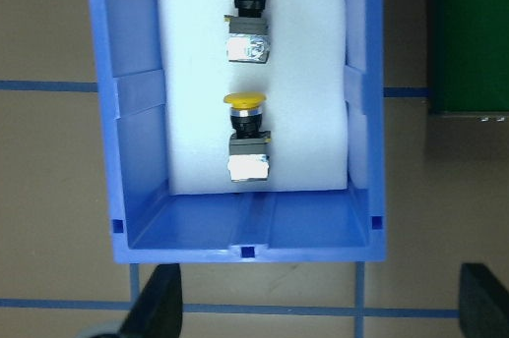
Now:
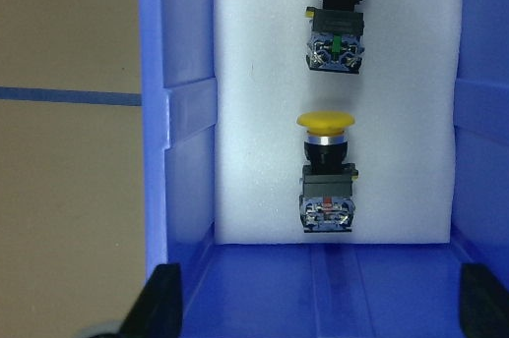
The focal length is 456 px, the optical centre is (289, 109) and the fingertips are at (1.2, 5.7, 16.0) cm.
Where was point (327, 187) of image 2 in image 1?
[247, 148]
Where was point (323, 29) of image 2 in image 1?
[237, 31]
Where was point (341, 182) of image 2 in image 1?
[257, 143]
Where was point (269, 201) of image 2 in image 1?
[209, 161]
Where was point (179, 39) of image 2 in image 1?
[125, 43]
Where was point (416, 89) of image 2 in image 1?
[315, 74]
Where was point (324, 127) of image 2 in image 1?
[242, 103]
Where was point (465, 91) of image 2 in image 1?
[347, 75]
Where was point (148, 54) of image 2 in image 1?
[101, 54]
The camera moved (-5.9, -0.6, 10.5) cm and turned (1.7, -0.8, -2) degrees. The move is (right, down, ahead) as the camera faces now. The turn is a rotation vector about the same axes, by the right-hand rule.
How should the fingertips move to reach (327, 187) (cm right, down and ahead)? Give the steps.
Same point in image 1: (247, 148)
Lens distortion: small
Corrected for the turn = (247, 148) rotated by (-1.7, 0.8, 2) degrees = (252, 160)
Parallax in x = 252 − 327 = -75 px
Pixels from centre = 252 − 289 = -37 px
Depth = (focal length × move right − pixels from centre × move ahead) / parallax = (456 × (-5.9) − (-37) × 10.5) / (-75) = (-2690.4 − (-388.5)) / (-75) = -2301.9 / (-75) = 30.7 cm
Right of the camera = (x − centre x) × depth / focal length = (327 − 289) × 30.7 / 456 = 2.6 cm
Down from the camera = (y − centre y) × depth / focal length = (187 − 109) × 30.7 / 456 = 5.3 cm
Offset = (right, down, depth) − fingertips = (2.6, 5.3, 30.7) − (1.2, 5.7, 16.0) = (1.4, -0.4, 14.7) cm
Would closing now pinch that exact spot? no
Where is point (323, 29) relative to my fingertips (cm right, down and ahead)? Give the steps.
Same point in image 1: (237, 31)
Lens distortion: small
Corrected for the turn = (237, 31) rotated by (-1.7, 0.8, 2) degrees = (246, 43)
Parallax in x = 246 − 323 = -77 px
Pixels from centre = 246 − 289 = -43 px
Depth = (focal length × move right − pixels from centre × move ahead) / parallax = (456 × (-5.9) − (-43) × 10.5) / (-77) = (-2690.4 − (-451.5)) / (-77) = -2238.9 / (-77) = 29.1 cm
Right of the camera = (x − centre x) × depth / focal length = (323 − 289) × 29.1 / 456 = 2.2 cm
Down from the camera = (y − centre y) × depth / focal length = (29 − 109) × 29.1 / 456 = -5.1 cm
Offset = (right, down, depth) − fingertips = (2.2, -5.1, 29.1) − (1.2, 5.7, 16.0) = (1.0, -10.8, 13.1) cm
Would closing now pinch that exact spot? no
